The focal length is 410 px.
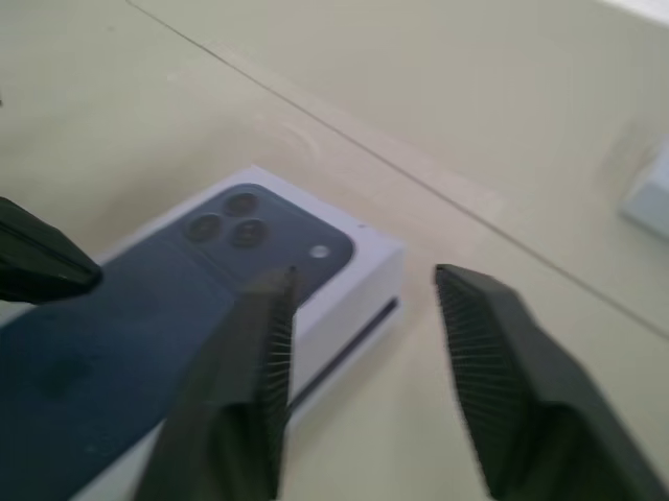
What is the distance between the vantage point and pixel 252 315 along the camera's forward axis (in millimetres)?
71

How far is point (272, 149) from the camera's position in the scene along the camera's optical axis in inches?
9.67

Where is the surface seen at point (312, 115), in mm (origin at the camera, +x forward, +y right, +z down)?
(266, -11, -88)

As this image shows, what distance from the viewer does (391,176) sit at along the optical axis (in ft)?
0.785

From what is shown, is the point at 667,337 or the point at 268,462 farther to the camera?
the point at 667,337

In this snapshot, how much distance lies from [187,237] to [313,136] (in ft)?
0.404

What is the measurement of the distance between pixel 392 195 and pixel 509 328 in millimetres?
168

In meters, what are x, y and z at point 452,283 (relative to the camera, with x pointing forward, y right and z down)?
(0.087, 0.026, 0.007)

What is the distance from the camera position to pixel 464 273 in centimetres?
8.9

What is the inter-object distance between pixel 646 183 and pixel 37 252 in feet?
0.978

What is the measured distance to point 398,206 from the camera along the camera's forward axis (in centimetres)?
22.6

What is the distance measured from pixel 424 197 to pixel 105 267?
0.162 meters

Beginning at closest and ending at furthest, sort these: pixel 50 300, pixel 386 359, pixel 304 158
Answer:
1. pixel 50 300
2. pixel 386 359
3. pixel 304 158

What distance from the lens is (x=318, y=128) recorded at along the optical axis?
0.850 feet

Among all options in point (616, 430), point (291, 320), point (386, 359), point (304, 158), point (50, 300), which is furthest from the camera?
point (304, 158)

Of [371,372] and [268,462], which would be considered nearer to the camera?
[268,462]

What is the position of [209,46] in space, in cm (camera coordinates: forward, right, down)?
(30.6, -8.9, -15.3)

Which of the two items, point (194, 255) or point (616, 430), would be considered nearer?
point (616, 430)

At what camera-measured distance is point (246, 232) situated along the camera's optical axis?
16.1 centimetres

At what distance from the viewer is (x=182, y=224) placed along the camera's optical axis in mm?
165

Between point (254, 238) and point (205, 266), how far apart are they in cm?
2.1

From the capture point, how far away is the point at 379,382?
0.512ft
